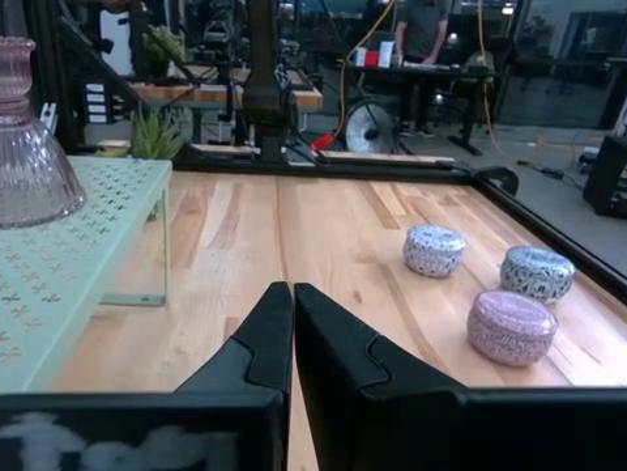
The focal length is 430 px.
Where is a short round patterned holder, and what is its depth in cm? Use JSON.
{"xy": [434, 246], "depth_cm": 45.2}
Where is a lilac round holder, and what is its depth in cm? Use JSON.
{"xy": [512, 325], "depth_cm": 33.2}
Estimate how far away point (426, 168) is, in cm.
79.6
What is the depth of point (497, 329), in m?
0.337
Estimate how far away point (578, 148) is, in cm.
430.2
